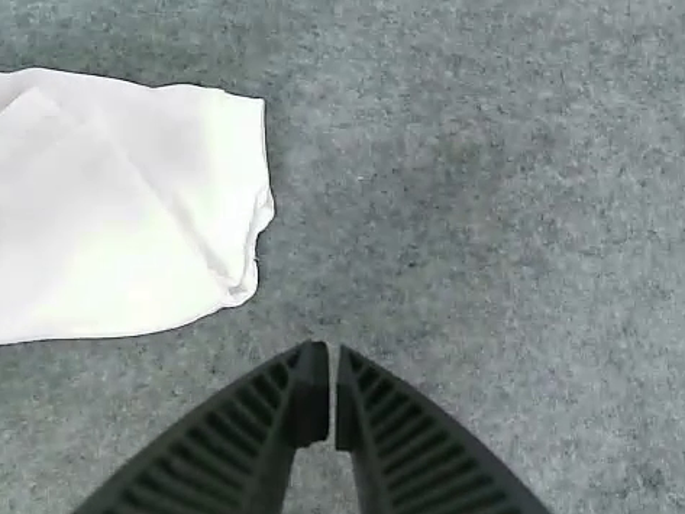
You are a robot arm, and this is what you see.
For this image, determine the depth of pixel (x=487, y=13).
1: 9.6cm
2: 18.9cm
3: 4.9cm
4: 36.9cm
4

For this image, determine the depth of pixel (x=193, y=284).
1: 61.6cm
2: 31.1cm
2

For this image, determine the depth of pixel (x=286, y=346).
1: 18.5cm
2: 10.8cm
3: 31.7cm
3

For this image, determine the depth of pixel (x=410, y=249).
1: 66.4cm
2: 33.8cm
2

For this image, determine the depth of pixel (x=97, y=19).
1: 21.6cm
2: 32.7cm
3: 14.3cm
2

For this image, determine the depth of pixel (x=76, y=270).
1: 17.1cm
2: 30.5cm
2

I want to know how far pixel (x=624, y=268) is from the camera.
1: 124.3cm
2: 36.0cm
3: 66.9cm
2

